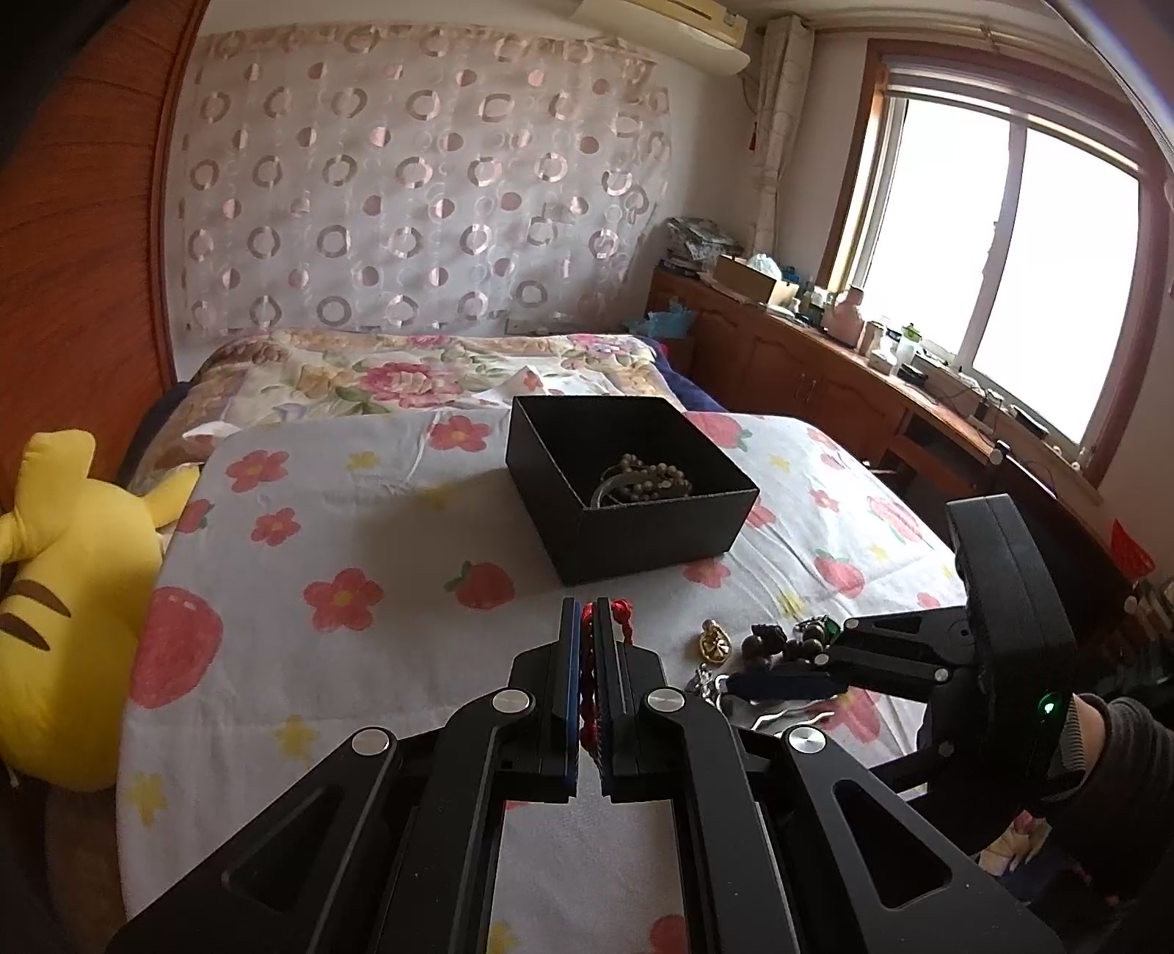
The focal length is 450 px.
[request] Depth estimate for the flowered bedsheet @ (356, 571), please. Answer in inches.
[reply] Close to 9.0 in.
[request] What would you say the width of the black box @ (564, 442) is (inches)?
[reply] 5.6 in or so.
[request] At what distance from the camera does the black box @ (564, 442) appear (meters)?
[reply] Depth: 0.334 m.
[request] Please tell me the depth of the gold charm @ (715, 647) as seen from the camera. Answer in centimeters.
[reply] Looks like 23.1 cm.
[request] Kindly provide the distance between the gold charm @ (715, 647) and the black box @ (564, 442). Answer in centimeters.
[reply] It's about 18.3 cm.
